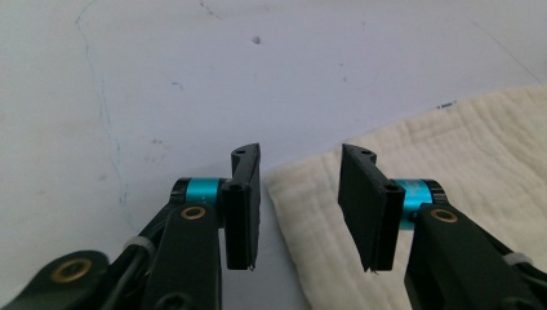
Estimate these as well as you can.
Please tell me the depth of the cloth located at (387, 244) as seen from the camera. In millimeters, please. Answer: Approx. 72 millimeters.
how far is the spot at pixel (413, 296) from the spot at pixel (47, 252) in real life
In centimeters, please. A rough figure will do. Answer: Approx. 12 centimeters.
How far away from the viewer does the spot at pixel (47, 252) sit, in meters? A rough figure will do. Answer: Approx. 0.10 meters.
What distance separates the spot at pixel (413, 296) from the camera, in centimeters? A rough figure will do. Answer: Approx. 7 centimeters.
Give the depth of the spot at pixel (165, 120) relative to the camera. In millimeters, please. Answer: Approx. 135 millimeters.
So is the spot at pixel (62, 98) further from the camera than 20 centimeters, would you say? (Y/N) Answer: N.
